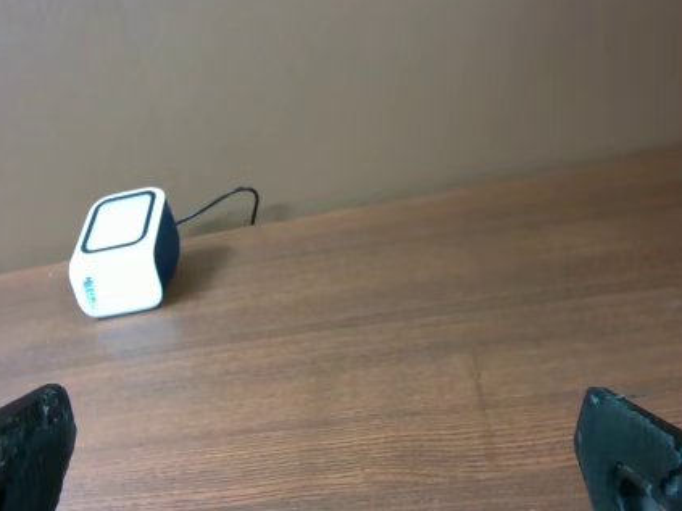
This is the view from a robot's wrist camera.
After turning this image 90 degrees to the right, is the white barcode scanner in the top or bottom half?
top
Swinging the camera to the right, is the white barcode scanner lost from view earlier or later than the middle of the current shot?
earlier
